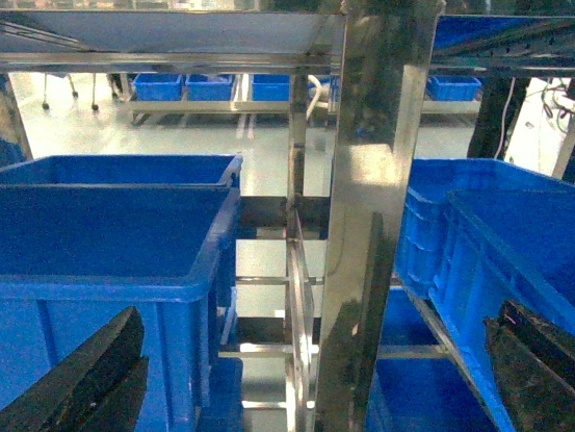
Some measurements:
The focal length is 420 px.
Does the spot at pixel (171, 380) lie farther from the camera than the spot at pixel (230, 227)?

No

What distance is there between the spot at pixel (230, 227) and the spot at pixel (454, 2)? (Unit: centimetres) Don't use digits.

Thirty-seven centimetres

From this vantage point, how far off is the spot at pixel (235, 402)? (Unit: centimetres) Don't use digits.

Eighty-four centimetres

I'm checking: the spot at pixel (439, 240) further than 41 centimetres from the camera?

Yes

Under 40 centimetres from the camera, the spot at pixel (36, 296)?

Yes

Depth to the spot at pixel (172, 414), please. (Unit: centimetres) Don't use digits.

Thirty-nine centimetres

